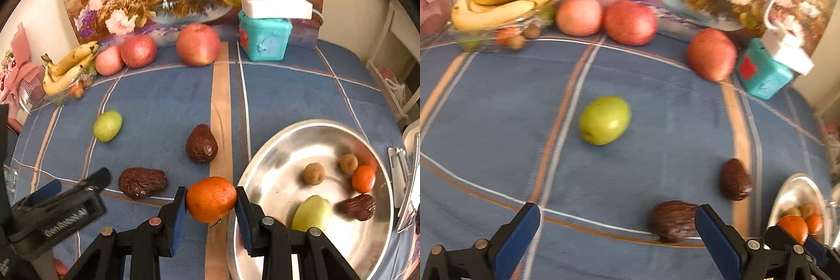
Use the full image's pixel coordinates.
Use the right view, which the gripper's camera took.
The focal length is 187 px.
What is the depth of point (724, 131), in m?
0.197
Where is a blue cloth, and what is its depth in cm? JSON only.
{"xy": [491, 118], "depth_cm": 17.0}
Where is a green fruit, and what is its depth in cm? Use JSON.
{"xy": [605, 120], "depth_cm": 15.2}
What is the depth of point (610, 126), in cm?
15.4
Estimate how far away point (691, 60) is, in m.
0.232
